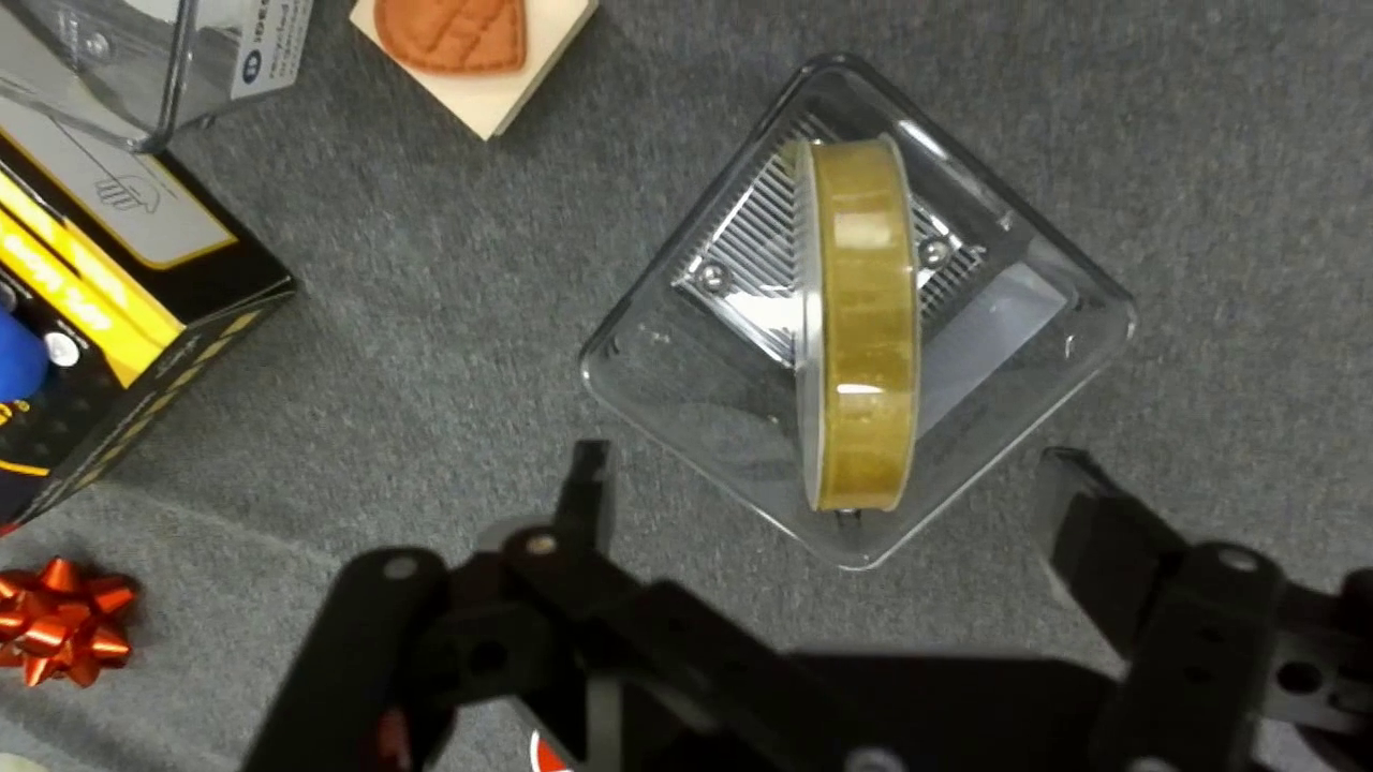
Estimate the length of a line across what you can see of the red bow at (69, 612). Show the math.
Actual size ≈ 5.4 cm
Edges: (69, 561), (69, 680)
Size in pixels = 680 - 561 = 119 px
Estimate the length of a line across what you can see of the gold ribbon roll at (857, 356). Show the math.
Actual size ≈ 8.6 cm
Edges: (857, 140), (857, 509)
Size in pixels = 509 - 140 = 369 px
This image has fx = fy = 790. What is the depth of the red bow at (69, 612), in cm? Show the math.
Distance = focal length * actual size / size in pixels = 790 * 5.4 / 119 = 35.8 cm
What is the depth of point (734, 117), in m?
0.246
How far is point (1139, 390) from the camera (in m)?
0.265
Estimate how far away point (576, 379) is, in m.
0.292
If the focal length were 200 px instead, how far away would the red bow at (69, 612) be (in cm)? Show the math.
Distance = focal length * actual size / size in pixels = 200 * 5.4 / 119 = 9.1 cm
